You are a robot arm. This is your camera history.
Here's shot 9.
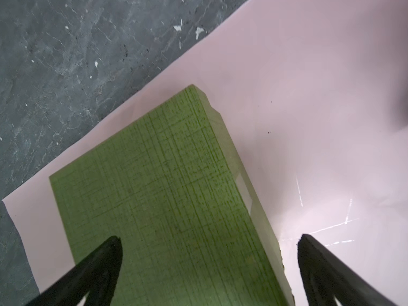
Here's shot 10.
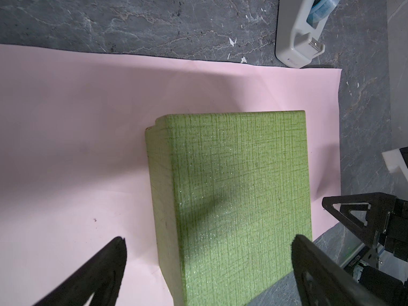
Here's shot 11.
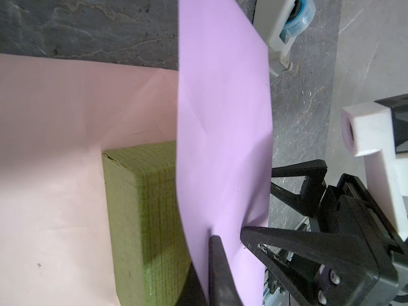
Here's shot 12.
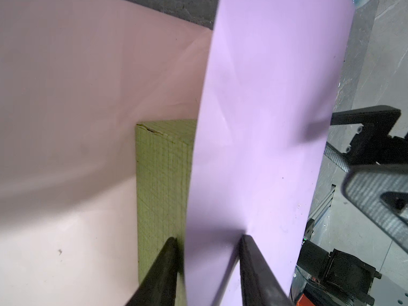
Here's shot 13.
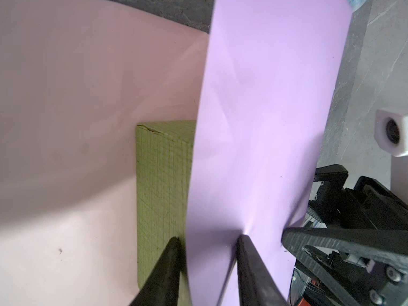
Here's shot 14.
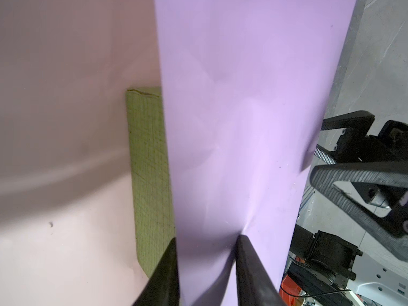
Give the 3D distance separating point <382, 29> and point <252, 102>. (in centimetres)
Around 70.3 centimetres
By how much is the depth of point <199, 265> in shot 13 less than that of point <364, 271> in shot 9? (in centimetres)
5.8 centimetres
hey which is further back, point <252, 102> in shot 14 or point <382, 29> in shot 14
Point <382, 29> in shot 14
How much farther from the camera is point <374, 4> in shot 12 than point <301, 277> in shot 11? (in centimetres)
27.2 centimetres
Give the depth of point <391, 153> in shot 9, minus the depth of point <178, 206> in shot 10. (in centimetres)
2.7 centimetres
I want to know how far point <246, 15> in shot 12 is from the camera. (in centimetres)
Around 4.5 centimetres
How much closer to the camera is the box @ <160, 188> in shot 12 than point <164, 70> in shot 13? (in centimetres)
2.4 centimetres
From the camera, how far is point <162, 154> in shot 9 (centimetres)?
Around 10.9 centimetres
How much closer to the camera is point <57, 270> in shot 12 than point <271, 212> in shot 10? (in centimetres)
3.2 centimetres
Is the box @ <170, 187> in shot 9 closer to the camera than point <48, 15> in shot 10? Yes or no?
Yes
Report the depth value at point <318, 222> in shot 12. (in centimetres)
Around 59.1 centimetres
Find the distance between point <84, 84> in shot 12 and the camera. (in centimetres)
Around 9.3 centimetres
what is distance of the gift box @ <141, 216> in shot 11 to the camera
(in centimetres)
Around 9.2 centimetres
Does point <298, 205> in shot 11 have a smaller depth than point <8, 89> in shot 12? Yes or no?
No
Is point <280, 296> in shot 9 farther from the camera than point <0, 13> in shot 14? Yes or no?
Yes
